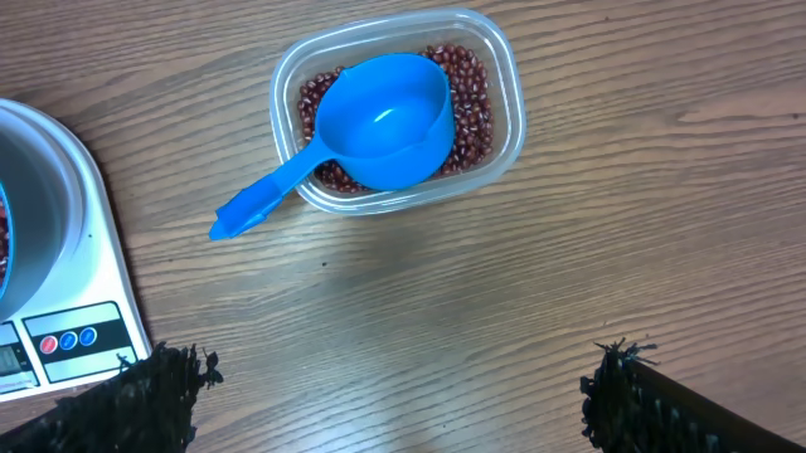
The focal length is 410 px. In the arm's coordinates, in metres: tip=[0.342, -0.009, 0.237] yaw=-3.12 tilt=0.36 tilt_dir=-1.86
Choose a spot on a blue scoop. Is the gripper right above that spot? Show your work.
Blue scoop: at (384, 113)
Where the gripper would land: (367, 240)
Error right in the picture ≈ 0.011 m
Error up in the picture ≈ 0.097 m
Picture right, in the arm's axes = (cos(yaw), sin(yaw)) = (cos(-3.12), sin(-3.12)) = (-1.000, -0.022)
Picture up, in the arm's axes = (-sin(yaw), cos(yaw)) = (0.022, -1.000)
Move = error right · picture right + error up · picture up = 0.011 · (-1.000, -0.022) + 0.097 · (0.022, -1.000) = (-0.009, -0.097) m
New position = tip + move = (0.342, -0.009) + (-0.009, -0.097) = (0.333, -0.106) m
Distance to move = √((-0.009)² + (-0.097)²) = 0.097 m
Lined up (within 0.02 m)? 0.097 ≥ 0.02, so no
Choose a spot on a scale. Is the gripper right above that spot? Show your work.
Scale: at (73, 331)
Where the gripper would land: (367, 240)
Error right in the picture ≈ -0.220 m
Error up in the picture ≈ -0.066 m
Picture right, in the arm's axes = (cos(yaw), sin(yaw)) = (cos(-3.12), sin(-3.12)) = (-1.000, -0.022)
Picture up, in the arm's axes = (-sin(yaw), cos(yaw)) = (0.022, -1.000)
Move = error right · picture right + error up · picture up = -0.220 · (-1.000, -0.022) + (-0.066) · (0.022, -1.000) = (0.219, 0.071) m
New position = tip + move = (0.342, -0.009) + (0.219, 0.071) = (0.561, 0.062) m
Distance to move = √(0.219² + 0.071²) = 0.230 m
Lined up (within 0.02 m)? 0.230 ≥ 0.02, so no
